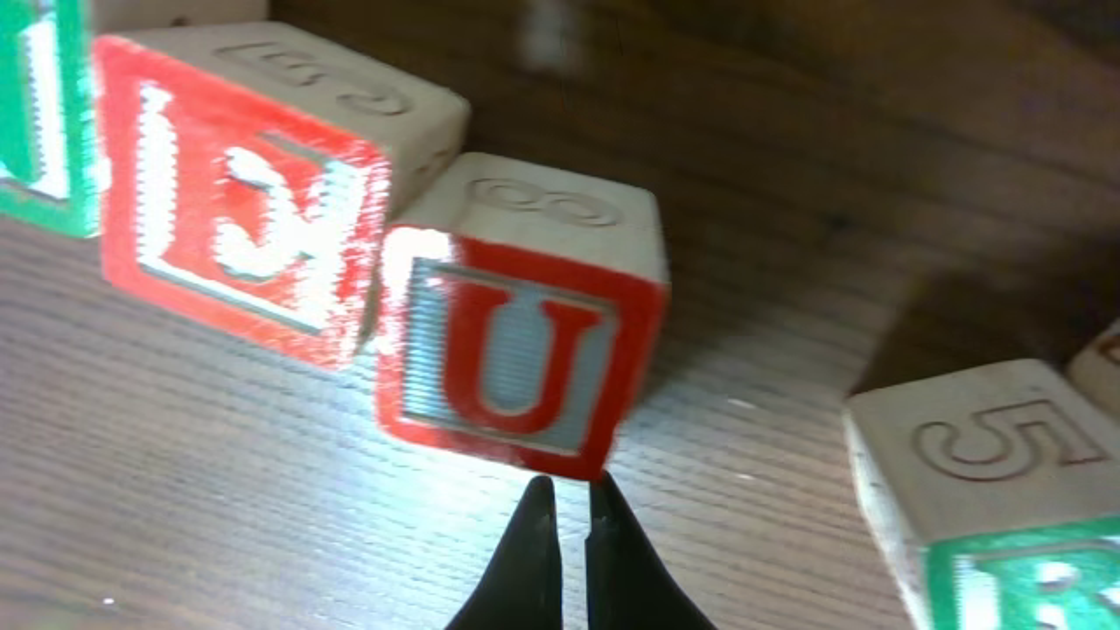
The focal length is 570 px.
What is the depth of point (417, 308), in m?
0.062
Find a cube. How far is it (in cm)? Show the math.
Pixel: (277, 137)
Edge pixels: (101, 117), (381, 227)
Size in pixels = sqrt((381 - 101)^2 + (227 - 117)^2) = 301 px
True size ≈ 2.9 cm
Distance from the camera = focal length * true size / size in pixels = 570 * 2.9 / 301 = 5.5 cm
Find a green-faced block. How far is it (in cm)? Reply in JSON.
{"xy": [48, 142], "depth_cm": 5.9}
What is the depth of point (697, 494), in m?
0.112
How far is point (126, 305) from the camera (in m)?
0.106
